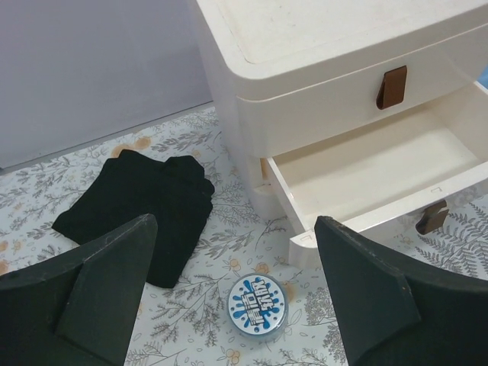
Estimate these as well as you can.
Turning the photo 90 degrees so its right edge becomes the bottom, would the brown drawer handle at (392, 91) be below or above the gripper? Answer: Below.
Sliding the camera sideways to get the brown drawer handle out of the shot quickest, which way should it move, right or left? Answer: Left.
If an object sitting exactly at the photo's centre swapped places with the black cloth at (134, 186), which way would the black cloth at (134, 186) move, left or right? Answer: Right.
